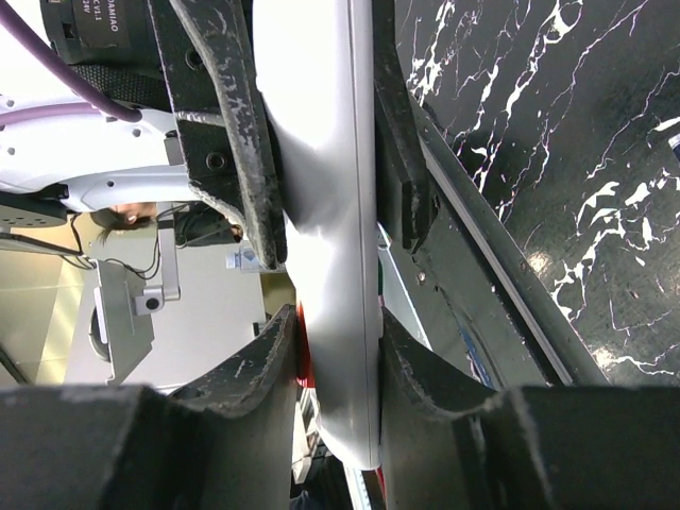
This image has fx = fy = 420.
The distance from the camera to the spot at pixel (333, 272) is 4 in.
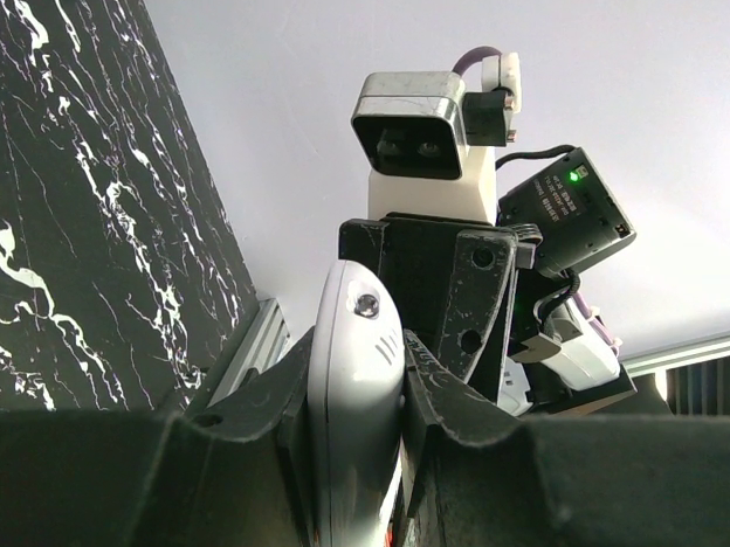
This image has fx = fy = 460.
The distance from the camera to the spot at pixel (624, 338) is 32 in.
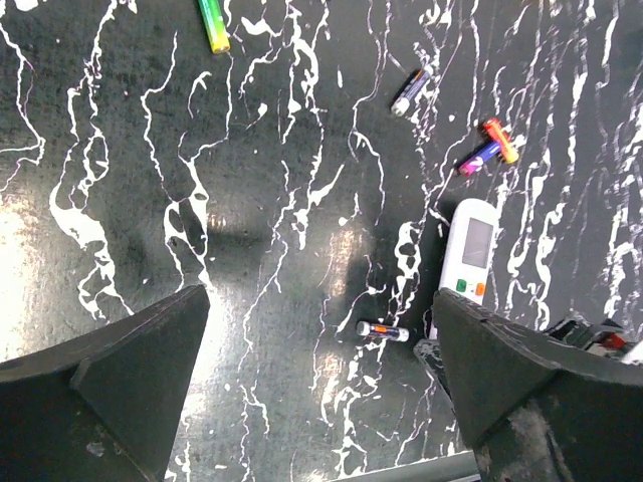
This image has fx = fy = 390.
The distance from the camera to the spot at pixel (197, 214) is 9 in.
